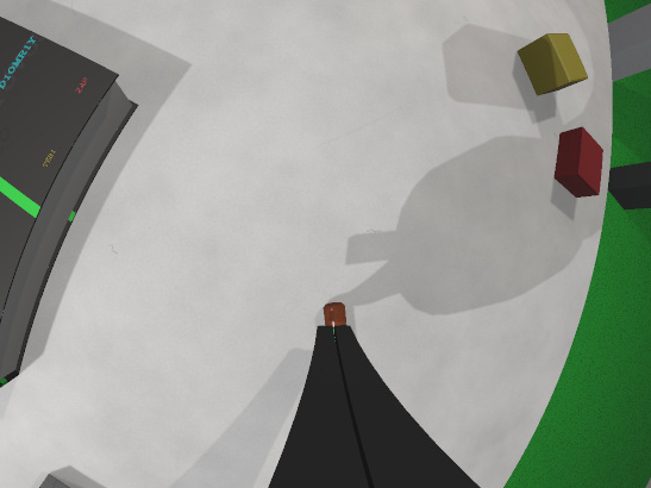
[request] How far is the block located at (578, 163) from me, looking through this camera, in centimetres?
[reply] 16.8 cm
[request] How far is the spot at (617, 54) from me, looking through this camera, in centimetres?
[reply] 69.0 cm
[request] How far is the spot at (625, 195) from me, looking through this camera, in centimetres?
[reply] 108.7 cm
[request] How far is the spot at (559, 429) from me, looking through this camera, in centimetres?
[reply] 109.4 cm
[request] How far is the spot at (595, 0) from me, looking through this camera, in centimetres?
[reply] 22.4 cm
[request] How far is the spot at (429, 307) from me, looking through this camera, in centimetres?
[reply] 16.1 cm
